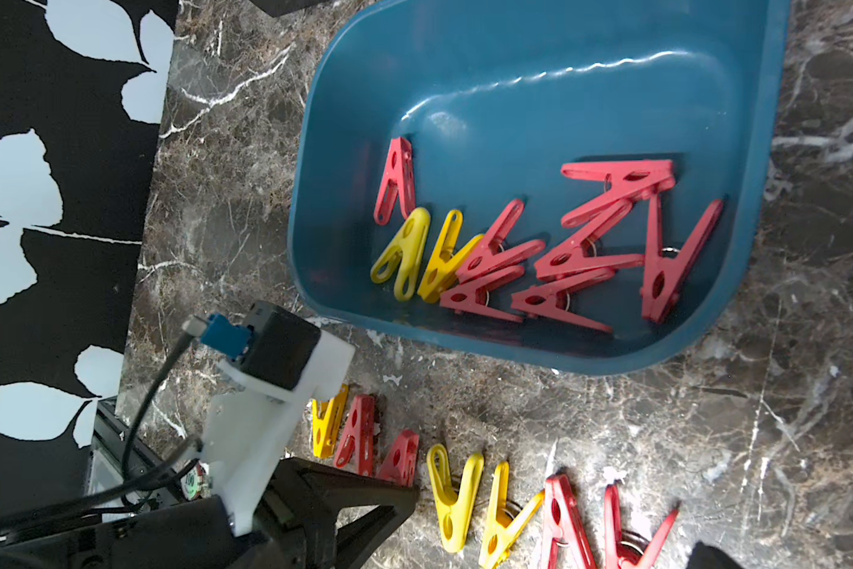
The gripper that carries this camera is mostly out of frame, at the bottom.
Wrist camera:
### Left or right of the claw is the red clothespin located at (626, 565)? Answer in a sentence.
The red clothespin located at (626, 565) is positioned to the gripper's right.

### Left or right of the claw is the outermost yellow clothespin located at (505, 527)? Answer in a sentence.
The outermost yellow clothespin located at (505, 527) is positioned to the gripper's right.

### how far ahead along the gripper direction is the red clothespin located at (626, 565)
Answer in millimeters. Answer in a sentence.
Projected onto the approach axis, the distance from the fingertips to the red clothespin located at (626, 565) comes to 62 mm.

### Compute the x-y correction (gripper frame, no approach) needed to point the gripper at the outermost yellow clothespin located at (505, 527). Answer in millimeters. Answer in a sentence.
To center the outermost yellow clothespin located at (505, 527) on the tool axis, the gripper moves 12 mm right and 103 mm down.

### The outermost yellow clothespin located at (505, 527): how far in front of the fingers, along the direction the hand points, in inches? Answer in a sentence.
The along-axis distance from the fingertips to the outermost yellow clothespin located at (505, 527) works out to 3.7 in.

